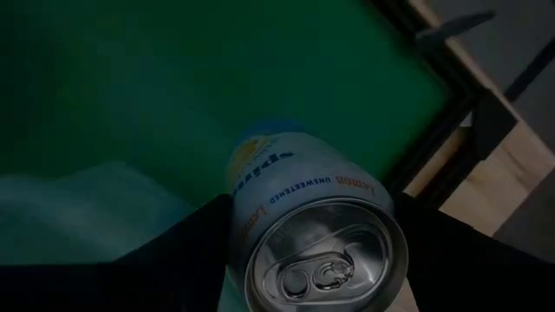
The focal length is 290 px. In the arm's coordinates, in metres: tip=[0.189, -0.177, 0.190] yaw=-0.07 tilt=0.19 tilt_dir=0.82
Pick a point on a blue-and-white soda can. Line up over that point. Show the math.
Blue-and-white soda can: at (303, 187)
Going straight down, the gripper lands at: (306, 205)
Gap right in the image ≈ -0.005 m
Gap up in the image ≈ 0.013 m
Image right, in the arm's axes = (cos(yaw), sin(yaw)) = (cos(-0.07), sin(-0.07)) = (0.998, -0.070)
Image up, in the arm's axes = (-sin(yaw), cos(yaw)) = (0.070, 0.998)
Move = gap right × image right + gap up × image up = -0.005 × (0.998, -0.070) + 0.013 × (0.070, 0.998) = (-0.004, 0.013) m
Goal = tip + move = (0.189, -0.177) + (-0.004, 0.013) = (0.185, -0.164) m
Length of the move = √((-0.004)² + 0.013²) = 0.014 m
Lined up before moving (within 0.02 m)? 0.014 < 0.02, so yes
